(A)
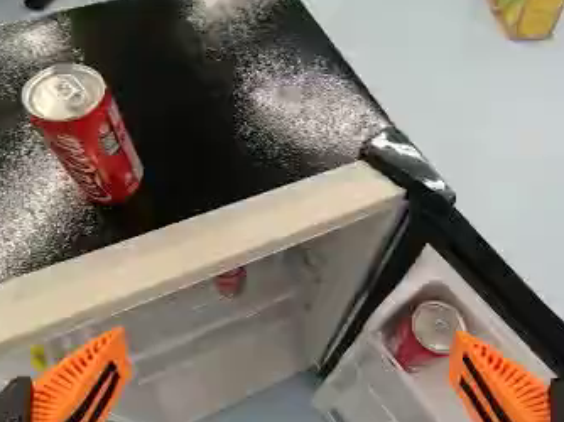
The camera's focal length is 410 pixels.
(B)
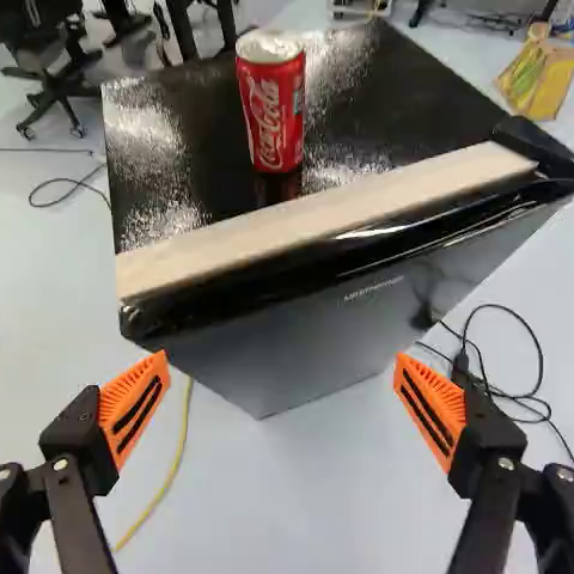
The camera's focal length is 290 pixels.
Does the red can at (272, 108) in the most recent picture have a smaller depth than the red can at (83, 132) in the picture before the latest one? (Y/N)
Y
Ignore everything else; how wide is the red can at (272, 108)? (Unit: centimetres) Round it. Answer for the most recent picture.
Roughly 6 cm
